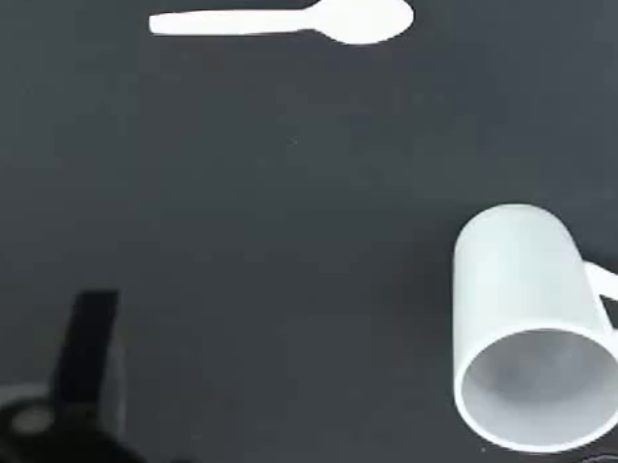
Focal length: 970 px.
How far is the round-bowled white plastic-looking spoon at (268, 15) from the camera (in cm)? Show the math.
True size ≈ 14.4 cm
Edges: (155, 15), (413, 15)
Size in the image = 413 − 155 = 258 px
Distance from the camera = focal length × true size / size in the image = 970 × 14.4 / 258 = 54.1 cm
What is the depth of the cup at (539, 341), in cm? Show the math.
True size ≈ 13.1 cm
Edges: (514, 450), (566, 228)
Size in the image = √((566 − 514)² + (450 − 228)²) = 228 px
Distance from the camera = focal length × true size / size in the image = 970 × 13.1 / 228 = 55.7 cm
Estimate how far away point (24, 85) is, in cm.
59.1
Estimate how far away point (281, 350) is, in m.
0.665
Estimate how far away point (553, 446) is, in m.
0.501
